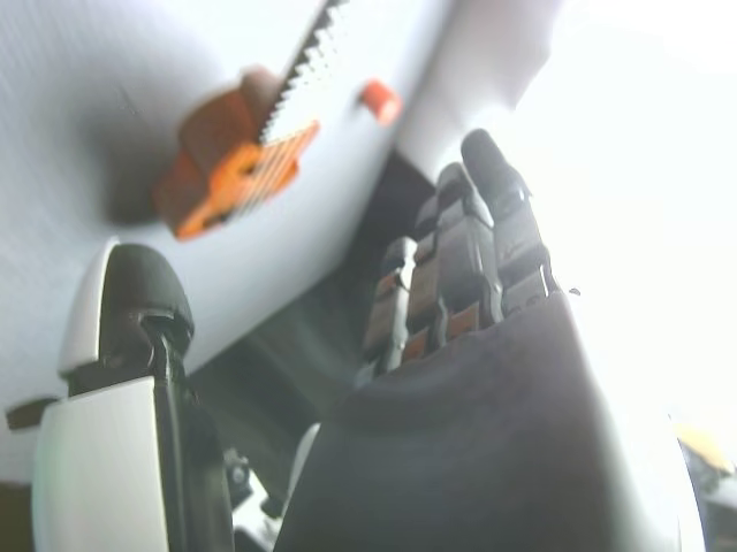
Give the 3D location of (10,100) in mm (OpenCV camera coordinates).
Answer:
(-186, -94, 177)

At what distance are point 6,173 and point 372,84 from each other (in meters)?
0.322

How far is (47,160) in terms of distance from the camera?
21.1cm

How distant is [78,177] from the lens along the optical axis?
23.3 centimetres

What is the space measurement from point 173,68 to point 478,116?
1.175 feet

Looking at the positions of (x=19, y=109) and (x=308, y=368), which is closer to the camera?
(x=19, y=109)

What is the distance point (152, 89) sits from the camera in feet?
0.759

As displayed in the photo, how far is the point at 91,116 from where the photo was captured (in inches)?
8.41

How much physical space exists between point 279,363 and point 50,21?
64.5 centimetres

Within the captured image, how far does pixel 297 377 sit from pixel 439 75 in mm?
584

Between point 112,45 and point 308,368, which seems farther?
point 308,368

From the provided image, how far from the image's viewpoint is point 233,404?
2.253 feet

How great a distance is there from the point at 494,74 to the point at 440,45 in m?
0.078

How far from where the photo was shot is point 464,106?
1.589ft

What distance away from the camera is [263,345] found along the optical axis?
748mm

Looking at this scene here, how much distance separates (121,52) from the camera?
0.202 m

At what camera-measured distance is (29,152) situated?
200 mm

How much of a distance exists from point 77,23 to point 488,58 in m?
0.389

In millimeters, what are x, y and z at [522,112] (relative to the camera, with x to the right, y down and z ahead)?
(150, -214, 445)

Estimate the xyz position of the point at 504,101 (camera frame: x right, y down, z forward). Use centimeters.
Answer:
(13.1, -22.8, 44.9)
